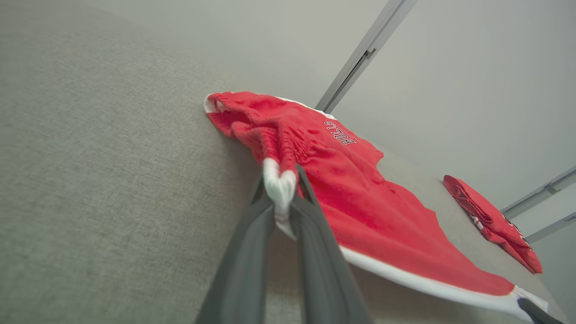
1. What is the depth value of the spot at pixel (x=87, y=133)?
(A) 10.0 inches
(B) 6.3 inches
(C) 4.0 inches
B
2. Please identify which of the spot at pixel (x=106, y=228) and the spot at pixel (x=406, y=123) is nearest the camera.
(A) the spot at pixel (x=106, y=228)
(B) the spot at pixel (x=406, y=123)
A
3. Find the distance between the spot at pixel (x=176, y=49) and the spot at pixel (x=106, y=228).
(A) 6.4 inches
(B) 11.4 inches
B
4. 4 inches: is the spot at pixel (x=162, y=181) farther than that from the camera?
(A) No
(B) Yes
B
5. Find the real distance, not the image one, between the spot at pixel (x=406, y=123) and the spot at pixel (x=44, y=121).
(A) 34.6 inches
(B) 21.0 inches
(C) 56.9 inches
(D) 12.8 inches
A
